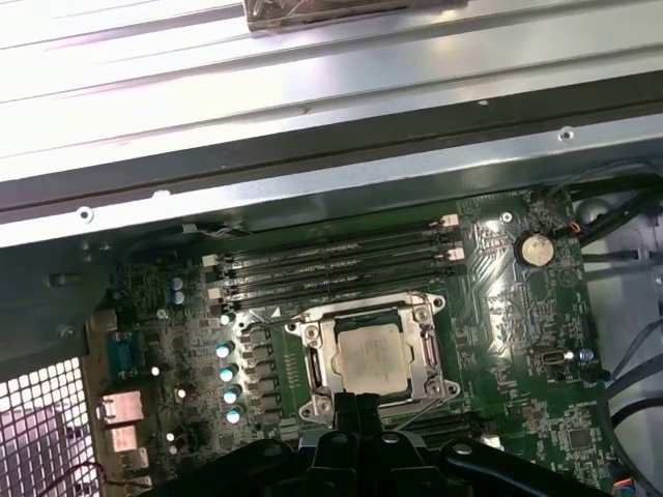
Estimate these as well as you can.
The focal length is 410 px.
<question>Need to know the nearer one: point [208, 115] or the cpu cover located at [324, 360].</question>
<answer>It looks like the cpu cover located at [324, 360] is nearer.</answer>
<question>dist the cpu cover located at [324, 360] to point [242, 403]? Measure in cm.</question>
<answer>About 6.0 cm, straight-line.</answer>
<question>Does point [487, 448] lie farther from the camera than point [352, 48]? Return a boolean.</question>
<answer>false</answer>
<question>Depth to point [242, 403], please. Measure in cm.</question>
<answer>26.2 cm from the camera.</answer>
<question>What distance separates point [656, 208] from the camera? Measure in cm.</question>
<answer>Maybe 27.0 cm.</answer>
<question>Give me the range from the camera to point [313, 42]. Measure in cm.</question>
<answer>About 29.3 cm.</answer>
